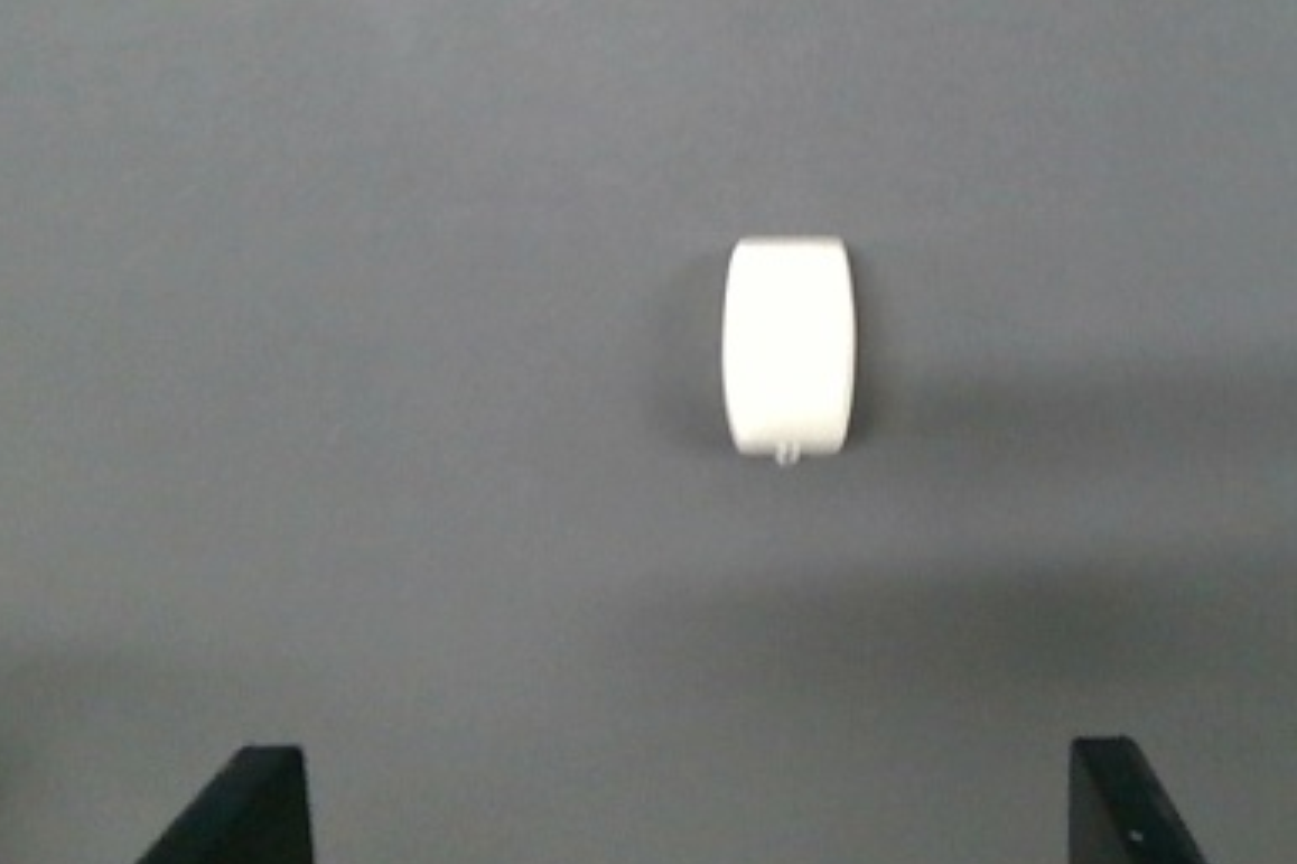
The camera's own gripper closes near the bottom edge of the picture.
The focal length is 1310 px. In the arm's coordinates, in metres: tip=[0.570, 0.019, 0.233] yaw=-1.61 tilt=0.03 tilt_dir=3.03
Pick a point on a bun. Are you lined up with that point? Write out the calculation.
Bun: pixel (794, 347)
Where the gripper would land: (744, 449)
Offset right in the image ≈ 0.015 m
Offset up in the image ≈ 0.032 m
Image right, in the arm's axes = (cos(yaw), sin(yaw)) = (cos(-1.61), sin(-1.61)) = (-0.039, -0.999)
Image up, in the arm's axes = (-sin(yaw), cos(yaw)) = (0.999, -0.039)
Move = offset right × image right + offset up × image up = 0.015 × (-0.039, -0.999) + 0.032 × (0.999, -0.039) = (0.031, -0.016) m
New position = tip + move = (0.570, 0.019) + (0.031, -0.016) = (0.601, 0.003) m
Length of the move = √(0.031² + (-0.016)²) = 0.035 m
Lined up (within 0.02 m)? 0.035 ≥ 0.02, so no
